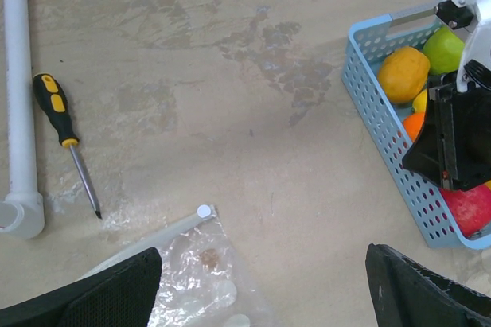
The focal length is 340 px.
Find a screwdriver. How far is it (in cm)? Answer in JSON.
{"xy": [48, 91], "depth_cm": 40.9}
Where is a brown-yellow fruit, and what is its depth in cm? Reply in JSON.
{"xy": [402, 75], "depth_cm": 43.7}
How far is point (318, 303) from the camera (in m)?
0.394
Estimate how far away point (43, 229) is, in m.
0.388
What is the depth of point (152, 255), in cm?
13.1
